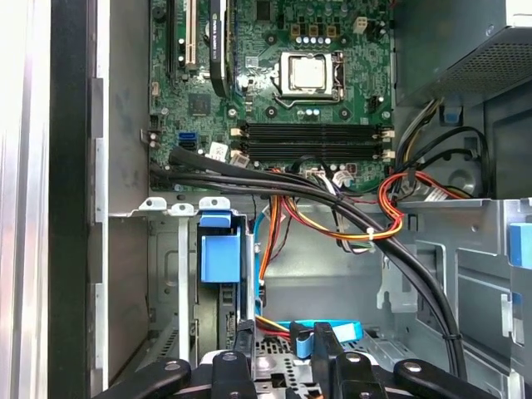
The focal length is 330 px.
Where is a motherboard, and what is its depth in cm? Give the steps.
Location: (264, 85)
Endpoints: (151, 95), (391, 95)
Size in pixels = 391 − 151 = 240 px
Physical size ≈ 24.3 cm
Distance = focal length × physical size ÷ size in pixels = 330 × 24.3 ÷ 240 = 33.4 cm
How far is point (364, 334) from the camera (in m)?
0.332
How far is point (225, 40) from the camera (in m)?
0.263
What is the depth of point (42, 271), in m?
0.333
